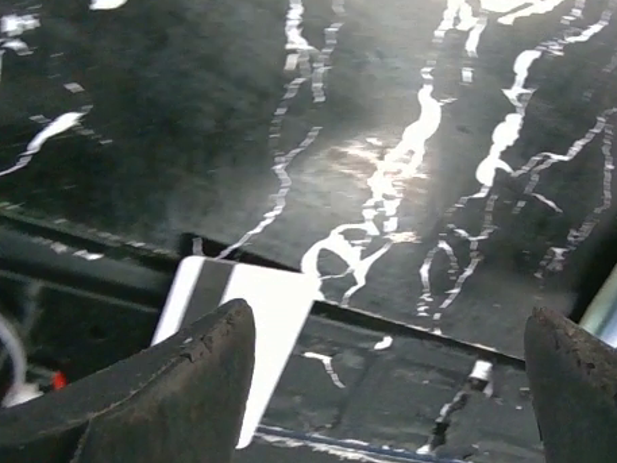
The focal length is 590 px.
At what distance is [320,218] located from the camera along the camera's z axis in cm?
21.9

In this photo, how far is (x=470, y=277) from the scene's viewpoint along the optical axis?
0.788 feet

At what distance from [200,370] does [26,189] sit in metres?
0.12

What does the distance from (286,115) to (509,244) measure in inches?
4.22

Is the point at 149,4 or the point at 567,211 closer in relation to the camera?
the point at 149,4

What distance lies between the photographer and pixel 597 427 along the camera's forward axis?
0.09 meters

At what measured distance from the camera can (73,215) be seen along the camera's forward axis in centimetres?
20.6

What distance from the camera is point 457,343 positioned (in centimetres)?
25.7

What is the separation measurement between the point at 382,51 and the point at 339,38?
15mm

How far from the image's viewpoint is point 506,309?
0.822ft

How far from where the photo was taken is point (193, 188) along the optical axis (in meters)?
0.21

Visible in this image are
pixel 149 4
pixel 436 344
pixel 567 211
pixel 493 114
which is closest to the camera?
pixel 149 4

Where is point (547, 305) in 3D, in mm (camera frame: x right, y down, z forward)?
(109, 34, 253)

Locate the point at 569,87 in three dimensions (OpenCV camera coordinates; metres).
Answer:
(0.098, -0.055, 0.209)

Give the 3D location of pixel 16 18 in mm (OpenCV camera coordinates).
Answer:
(-81, -60, 179)

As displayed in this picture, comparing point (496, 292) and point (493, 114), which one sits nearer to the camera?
point (493, 114)

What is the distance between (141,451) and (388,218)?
14.9cm

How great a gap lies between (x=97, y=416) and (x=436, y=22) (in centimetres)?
16.2

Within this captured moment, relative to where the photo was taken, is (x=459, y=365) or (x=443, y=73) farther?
(x=459, y=365)

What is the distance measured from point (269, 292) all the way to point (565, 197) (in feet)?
0.41

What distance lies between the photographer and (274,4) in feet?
0.61

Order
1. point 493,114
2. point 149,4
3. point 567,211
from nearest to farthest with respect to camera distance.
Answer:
1. point 149,4
2. point 493,114
3. point 567,211

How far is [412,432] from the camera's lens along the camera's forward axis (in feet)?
0.90
